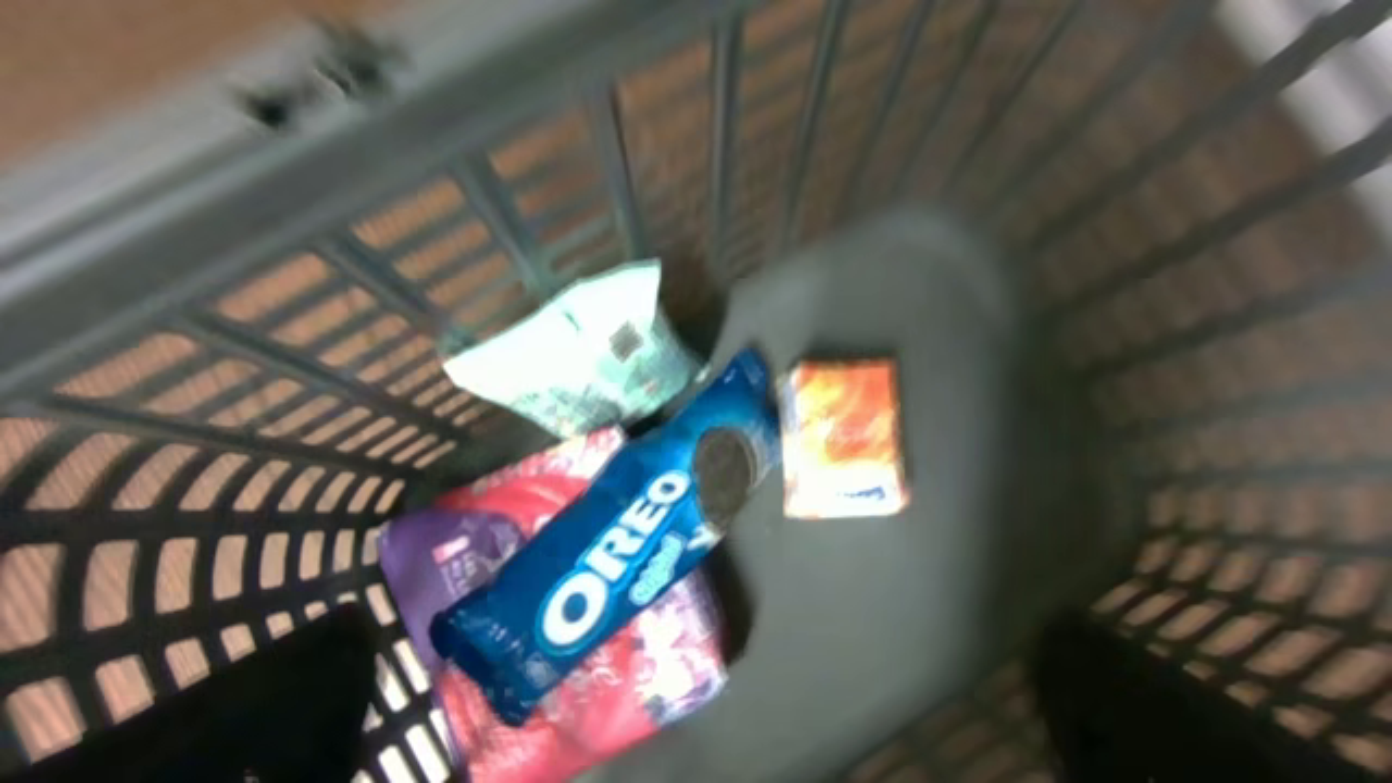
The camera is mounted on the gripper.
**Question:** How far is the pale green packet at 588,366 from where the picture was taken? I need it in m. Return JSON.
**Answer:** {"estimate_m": 0.271}

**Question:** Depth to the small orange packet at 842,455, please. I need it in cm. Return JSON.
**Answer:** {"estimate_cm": 34.5}

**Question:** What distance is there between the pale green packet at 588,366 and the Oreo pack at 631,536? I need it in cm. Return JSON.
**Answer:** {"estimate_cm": 7.6}

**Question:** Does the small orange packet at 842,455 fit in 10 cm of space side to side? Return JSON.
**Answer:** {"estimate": true}

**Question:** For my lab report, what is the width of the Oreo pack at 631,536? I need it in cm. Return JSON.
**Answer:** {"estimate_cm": 5.4}

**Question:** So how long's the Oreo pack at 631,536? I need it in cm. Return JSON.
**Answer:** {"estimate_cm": 18.4}

